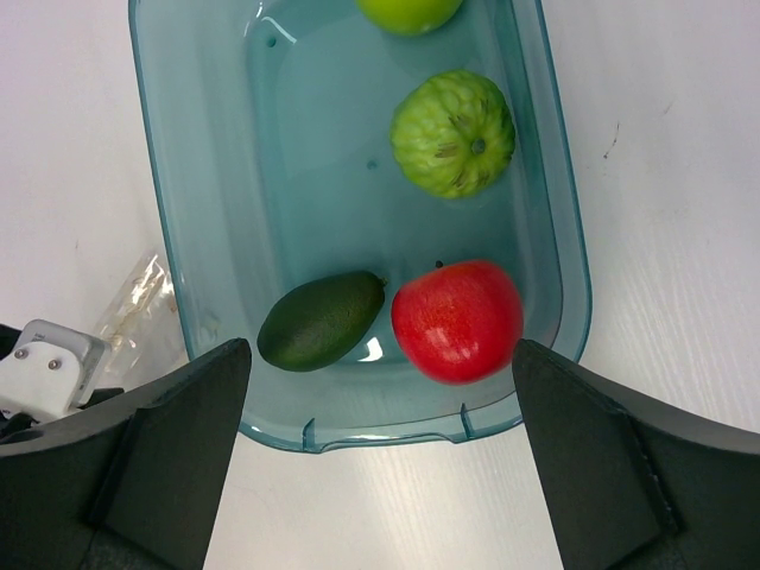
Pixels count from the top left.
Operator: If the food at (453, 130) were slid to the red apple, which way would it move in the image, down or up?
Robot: down
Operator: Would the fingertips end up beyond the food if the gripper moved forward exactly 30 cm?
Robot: yes
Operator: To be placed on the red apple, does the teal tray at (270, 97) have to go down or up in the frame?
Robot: down
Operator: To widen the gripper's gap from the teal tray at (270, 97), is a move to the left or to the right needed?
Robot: right
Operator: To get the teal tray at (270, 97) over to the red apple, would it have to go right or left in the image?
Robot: right
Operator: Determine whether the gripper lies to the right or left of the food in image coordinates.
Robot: left
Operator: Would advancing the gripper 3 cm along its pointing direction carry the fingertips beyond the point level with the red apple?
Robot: no
